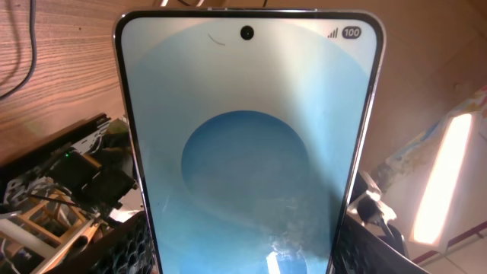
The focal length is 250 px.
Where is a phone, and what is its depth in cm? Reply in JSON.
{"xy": [247, 81], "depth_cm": 6.8}
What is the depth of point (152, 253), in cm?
9.7
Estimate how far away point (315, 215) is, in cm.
8.6
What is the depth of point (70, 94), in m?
0.40
